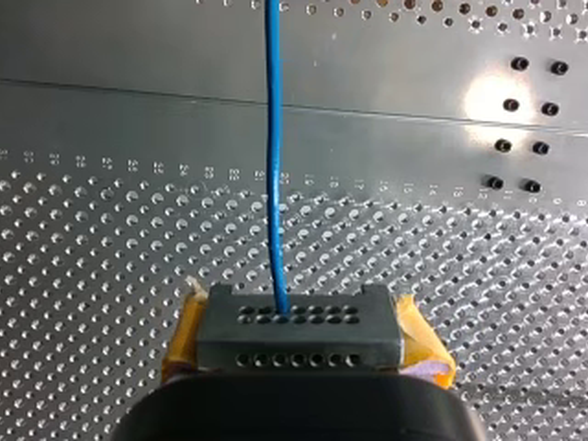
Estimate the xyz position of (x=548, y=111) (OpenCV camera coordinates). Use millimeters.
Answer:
(192, -83, 425)

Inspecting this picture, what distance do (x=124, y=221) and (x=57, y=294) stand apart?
0.089m

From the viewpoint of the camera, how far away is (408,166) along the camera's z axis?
1.441 feet

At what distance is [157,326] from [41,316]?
0.322 ft

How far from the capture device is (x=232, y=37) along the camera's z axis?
411 millimetres

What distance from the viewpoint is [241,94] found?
1.386 feet

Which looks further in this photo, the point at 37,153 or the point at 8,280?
the point at 8,280

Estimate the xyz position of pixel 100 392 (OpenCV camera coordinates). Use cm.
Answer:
(-17.4, 15.4, 49.2)

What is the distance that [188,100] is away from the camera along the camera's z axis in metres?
0.424

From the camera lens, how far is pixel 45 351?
48.0 centimetres

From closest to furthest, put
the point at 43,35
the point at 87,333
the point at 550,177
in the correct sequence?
the point at 43,35 → the point at 550,177 → the point at 87,333

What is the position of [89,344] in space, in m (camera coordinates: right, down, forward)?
(-0.178, 0.108, 0.479)

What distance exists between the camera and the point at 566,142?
0.436m

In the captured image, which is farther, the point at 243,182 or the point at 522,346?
the point at 522,346

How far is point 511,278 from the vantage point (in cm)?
46.8

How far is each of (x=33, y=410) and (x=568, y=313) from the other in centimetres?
48.1

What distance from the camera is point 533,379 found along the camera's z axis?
49.6 centimetres

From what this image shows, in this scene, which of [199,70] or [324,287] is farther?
[324,287]

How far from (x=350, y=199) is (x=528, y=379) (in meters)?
0.234

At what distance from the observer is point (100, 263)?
45.8 cm

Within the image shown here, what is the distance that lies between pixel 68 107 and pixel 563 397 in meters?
0.489

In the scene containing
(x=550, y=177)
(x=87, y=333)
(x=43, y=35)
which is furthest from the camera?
(x=87, y=333)

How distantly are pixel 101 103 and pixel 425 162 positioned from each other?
0.254m
